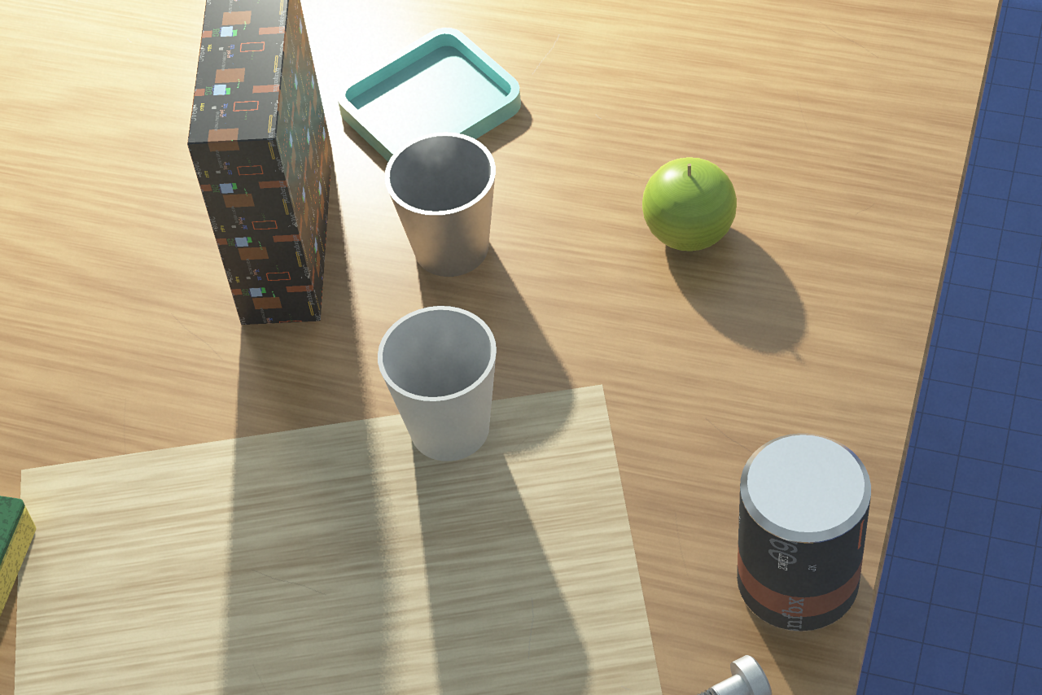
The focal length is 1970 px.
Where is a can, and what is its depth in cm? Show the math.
Pixel: (802, 531)
Opposite edges: (738, 529), (865, 535)
Apparent size = sqrt((865 - 738)^2 + (535 - 529)^2) = 127 px
Physical size ≈ 7.2 cm
Distance from the camera = focal length * physical size / apparent size = 1970 * 7.2 / 127 = 111.7 cm
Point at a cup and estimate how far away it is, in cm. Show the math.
Pixel: (438, 369)
Opposite edges: (417, 310), (480, 447)
Apparent size = sqrt((480 - 417)^2 + (447 - 310)^2) = 151 px
Physical size ≈ 9.8 cm
Distance from the camera = focal length * physical size / apparent size = 1970 * 9.8 / 151 = 127.9 cm
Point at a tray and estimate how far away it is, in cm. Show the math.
Pixel: (429, 93)
Opposite edges: (363, 138), (494, 61)
Apparent size = sqrt((494 - 363)^2 + (138 - 61)^2) = 152 px
Physical size ≈ 11.7 cm
Distance from the camera = focal length * physical size / apparent size = 1970 * 11.7 / 152 = 151.6 cm
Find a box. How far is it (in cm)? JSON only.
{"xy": [263, 156], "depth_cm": 122.1}
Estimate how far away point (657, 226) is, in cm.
133.9
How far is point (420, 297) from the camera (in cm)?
136.0
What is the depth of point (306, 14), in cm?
154.2
